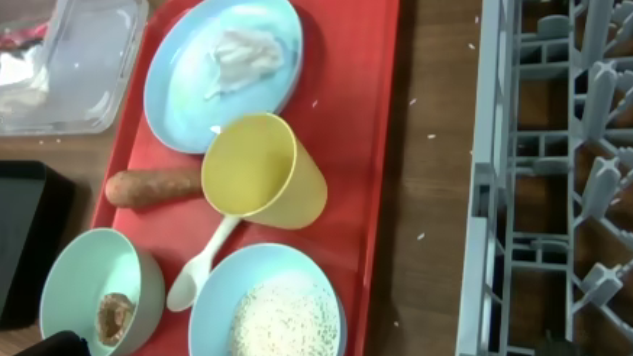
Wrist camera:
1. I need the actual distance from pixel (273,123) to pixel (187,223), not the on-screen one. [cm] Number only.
15.9
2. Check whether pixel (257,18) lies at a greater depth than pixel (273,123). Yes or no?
Yes
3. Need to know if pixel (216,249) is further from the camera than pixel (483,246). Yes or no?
Yes
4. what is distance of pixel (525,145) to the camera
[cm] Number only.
32.5
